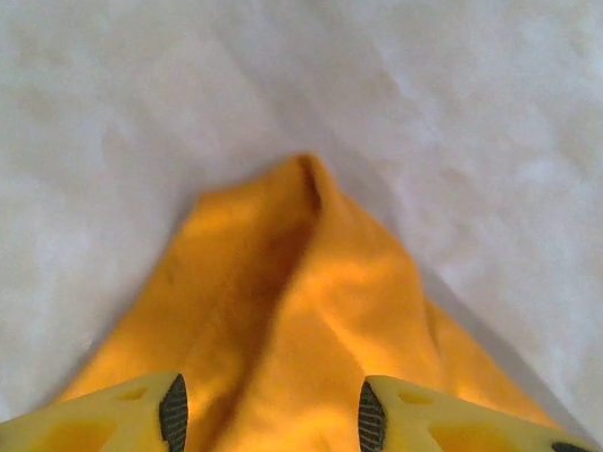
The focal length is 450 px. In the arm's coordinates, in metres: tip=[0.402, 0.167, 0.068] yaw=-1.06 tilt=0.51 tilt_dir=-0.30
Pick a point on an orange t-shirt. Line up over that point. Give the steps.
Orange t-shirt: pixel (289, 287)
Going straight down, the gripper lands at: (218, 332)
Gap right in the picture ≈ 0.018 m
Gap up in the picture ≈ 0.015 m
Picture right, in the arm's axes = (cos(yaw), sin(yaw)) = (cos(-1.06), sin(-1.06)) = (0.489, -0.872)
Picture up, in the arm's axes = (-sin(yaw), cos(yaw)) = (0.872, 0.489)
Move = gap right × picture right + gap up × picture up = 0.018 × (0.489, -0.872) + 0.015 × (0.872, 0.489) = (0.022, -0.008) m
Goal = tip + move = (0.402, 0.167) + (0.022, -0.008) = (0.424, 0.159) m
Distance to move = √(0.022² + (-0.008)²) = 0.023 m
Already lined up (within 0.02 m)? 0.023 ≥ 0.02, so no
